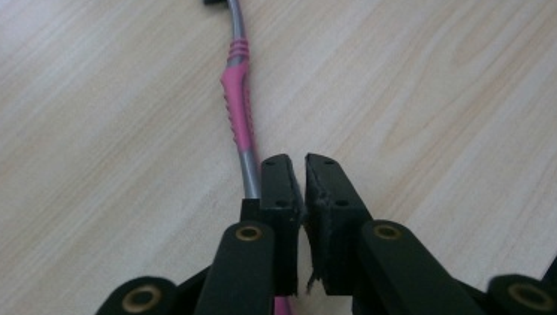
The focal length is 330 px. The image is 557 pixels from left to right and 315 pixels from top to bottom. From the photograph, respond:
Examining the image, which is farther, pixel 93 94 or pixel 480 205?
pixel 93 94

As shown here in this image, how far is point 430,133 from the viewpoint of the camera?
0.128 metres

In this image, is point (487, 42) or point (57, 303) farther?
point (487, 42)

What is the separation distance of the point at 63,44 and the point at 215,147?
0.309 feet

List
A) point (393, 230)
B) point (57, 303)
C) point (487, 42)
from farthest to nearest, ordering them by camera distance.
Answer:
point (487, 42)
point (57, 303)
point (393, 230)

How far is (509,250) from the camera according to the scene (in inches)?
4.49

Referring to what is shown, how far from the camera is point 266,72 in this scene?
0.140m

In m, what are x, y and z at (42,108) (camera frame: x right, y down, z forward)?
(-0.105, -0.022, 0.141)

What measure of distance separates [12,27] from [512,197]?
9.22 inches

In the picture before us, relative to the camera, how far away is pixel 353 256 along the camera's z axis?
7.5cm

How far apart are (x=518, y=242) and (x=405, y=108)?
62mm

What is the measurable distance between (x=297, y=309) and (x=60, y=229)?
0.096m

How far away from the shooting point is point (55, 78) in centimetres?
14.6

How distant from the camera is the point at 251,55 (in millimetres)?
144

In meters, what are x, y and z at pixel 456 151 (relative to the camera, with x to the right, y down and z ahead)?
(0.068, -0.002, 0.126)

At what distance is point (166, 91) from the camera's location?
0.460ft

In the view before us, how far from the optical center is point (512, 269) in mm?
112

